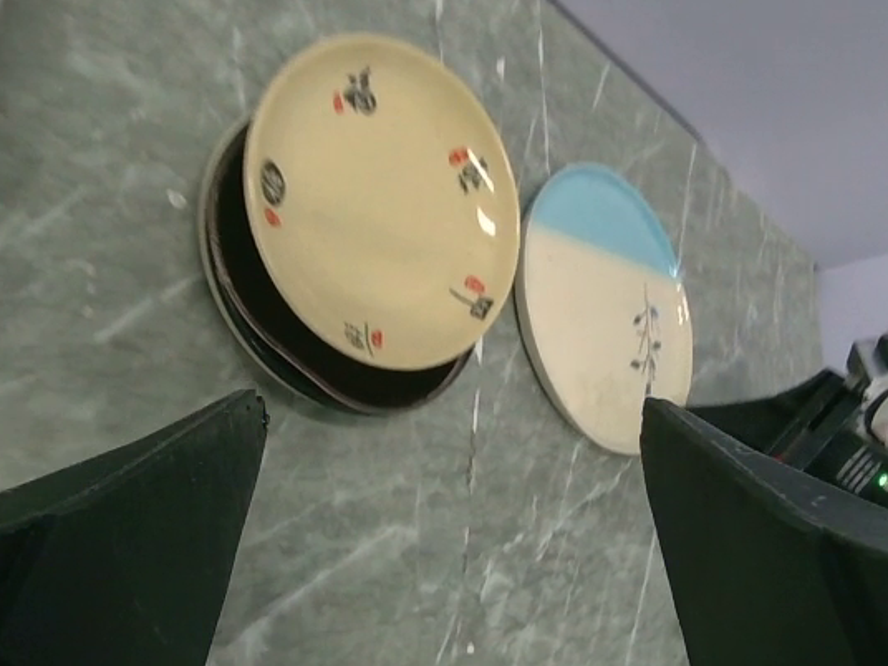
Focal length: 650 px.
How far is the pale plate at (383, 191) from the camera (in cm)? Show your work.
Physical span ≈ 15.0 cm
Edge pixels: (328, 40), (436, 365)
Span in pixels = √((436 - 328)² + (365 - 40)²) = 342 px
Depth = focal length · physical span / span in pixels = 650 · 15.0 / 342 = 28.5 cm
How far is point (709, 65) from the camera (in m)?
0.570
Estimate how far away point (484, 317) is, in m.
0.331
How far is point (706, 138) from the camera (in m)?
0.661
